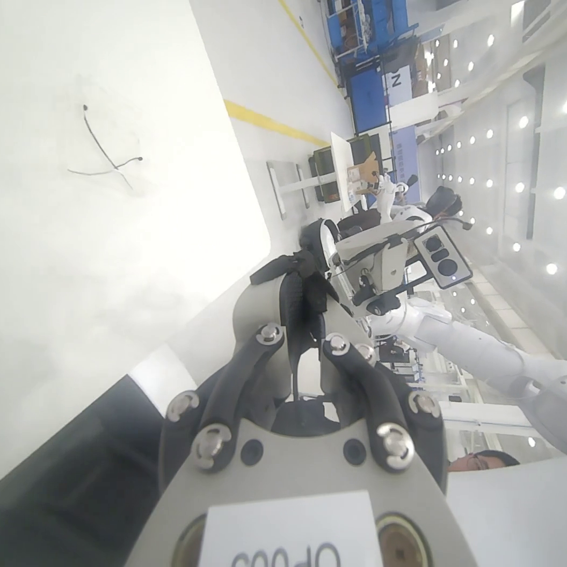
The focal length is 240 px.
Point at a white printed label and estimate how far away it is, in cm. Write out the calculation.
Pixel: (326, 530)
Endpoints: (205, 528), (375, 528)
Span in the image = 375 - 205 = 170 px
Real span ≈ 3.2 cm
Depth = focal length × real span / span in the image = 240 × 3.2 / 170 = 4.5 cm
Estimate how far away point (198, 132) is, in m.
0.457
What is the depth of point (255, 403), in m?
0.078
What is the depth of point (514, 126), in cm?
490.4
